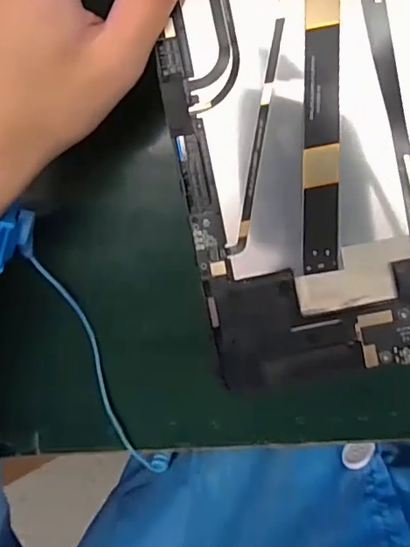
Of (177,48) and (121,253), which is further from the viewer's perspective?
(121,253)

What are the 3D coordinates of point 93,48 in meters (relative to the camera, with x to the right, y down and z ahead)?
(-0.040, -0.080, 0.175)

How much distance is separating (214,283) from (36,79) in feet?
0.328

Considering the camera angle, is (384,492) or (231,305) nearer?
(231,305)

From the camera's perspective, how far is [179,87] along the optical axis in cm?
19.1

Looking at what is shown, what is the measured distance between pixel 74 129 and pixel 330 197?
0.103 m

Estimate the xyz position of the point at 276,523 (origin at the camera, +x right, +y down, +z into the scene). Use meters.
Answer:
(0.039, 0.122, 0.304)

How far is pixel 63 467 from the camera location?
71.8 centimetres

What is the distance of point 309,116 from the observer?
18.9 centimetres

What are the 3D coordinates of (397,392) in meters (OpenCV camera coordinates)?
(0.108, 0.063, 0.302)

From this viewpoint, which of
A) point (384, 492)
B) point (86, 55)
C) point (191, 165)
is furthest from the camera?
point (384, 492)

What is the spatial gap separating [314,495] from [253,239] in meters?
0.171

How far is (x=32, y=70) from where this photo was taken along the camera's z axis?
0.173 m

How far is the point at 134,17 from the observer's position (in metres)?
0.172

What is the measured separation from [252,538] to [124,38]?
0.822ft

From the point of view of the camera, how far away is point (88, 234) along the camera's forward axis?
0.998 ft

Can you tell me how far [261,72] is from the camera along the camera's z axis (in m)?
0.188

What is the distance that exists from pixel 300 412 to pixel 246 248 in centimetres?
13.6

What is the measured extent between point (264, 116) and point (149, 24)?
56 mm

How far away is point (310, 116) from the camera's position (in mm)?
189

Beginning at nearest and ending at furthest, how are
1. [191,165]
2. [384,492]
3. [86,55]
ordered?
[86,55]
[191,165]
[384,492]

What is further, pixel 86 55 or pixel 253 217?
pixel 253 217

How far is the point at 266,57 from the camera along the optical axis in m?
0.186
